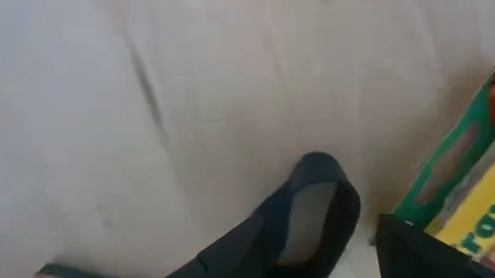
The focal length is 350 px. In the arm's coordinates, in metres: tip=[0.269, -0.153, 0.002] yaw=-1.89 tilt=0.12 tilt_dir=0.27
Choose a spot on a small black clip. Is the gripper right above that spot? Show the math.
Small black clip: at (307, 225)
Where the gripper would land: (320, 219)
Offset right in the picture ≈ -0.004 m
Offset up in the picture ≈ -0.003 m
Picture right, in the arm's axes = (cos(yaw), sin(yaw)) = (cos(-1.89), sin(-1.89)) = (-0.314, -0.949)
Picture up, in the arm's axes = (-sin(yaw), cos(yaw)) = (0.949, -0.314)
Move = offset right × picture right + offset up × picture up = -0.004 × (-0.314, -0.949) + (-0.003) × (0.949, -0.314) = (-0.002, 0.005) m
New position = tip + move = (0.269, -0.153) + (-0.002, 0.005) = (0.267, -0.148) m
Length of the move = √((-0.002)² + 0.005²) = 0.005 m
Lined up (within 0.02 m)? 0.005 < 0.02, so yes
